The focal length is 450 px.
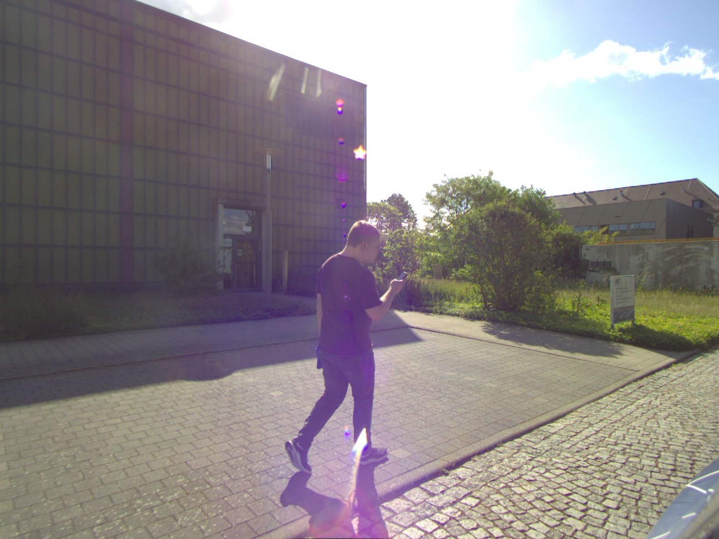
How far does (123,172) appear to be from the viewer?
1523 cm

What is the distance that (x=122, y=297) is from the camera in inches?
541

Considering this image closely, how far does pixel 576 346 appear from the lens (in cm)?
820

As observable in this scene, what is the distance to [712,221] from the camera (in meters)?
74.7

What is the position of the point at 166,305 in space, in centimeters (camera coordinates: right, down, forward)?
(-498, 90, 1137)

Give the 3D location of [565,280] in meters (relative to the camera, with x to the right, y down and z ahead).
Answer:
(10.12, 0.49, 22.36)

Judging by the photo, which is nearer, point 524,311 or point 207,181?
point 524,311

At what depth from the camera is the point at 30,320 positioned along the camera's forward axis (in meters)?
7.74

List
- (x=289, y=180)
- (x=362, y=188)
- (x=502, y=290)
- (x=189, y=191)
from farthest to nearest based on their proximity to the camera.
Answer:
(x=362, y=188)
(x=289, y=180)
(x=189, y=191)
(x=502, y=290)

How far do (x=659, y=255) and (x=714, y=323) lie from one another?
1209 centimetres

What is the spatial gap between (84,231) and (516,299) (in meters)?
13.7

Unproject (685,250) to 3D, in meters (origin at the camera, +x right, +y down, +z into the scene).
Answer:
(14.66, -0.84, 20.72)

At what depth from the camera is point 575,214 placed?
67569 mm

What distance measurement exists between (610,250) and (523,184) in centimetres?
639

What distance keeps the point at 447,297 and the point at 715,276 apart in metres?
13.6

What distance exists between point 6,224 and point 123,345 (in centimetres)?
928

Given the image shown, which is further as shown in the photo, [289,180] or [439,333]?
[289,180]

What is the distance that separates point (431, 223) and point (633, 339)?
70.6 feet

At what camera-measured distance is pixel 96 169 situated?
14649 mm

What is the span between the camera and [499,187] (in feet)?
89.1

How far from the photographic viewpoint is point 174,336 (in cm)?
813

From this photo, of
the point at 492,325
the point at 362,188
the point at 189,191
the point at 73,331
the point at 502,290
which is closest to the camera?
the point at 73,331

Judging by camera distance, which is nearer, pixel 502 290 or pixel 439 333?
pixel 439 333
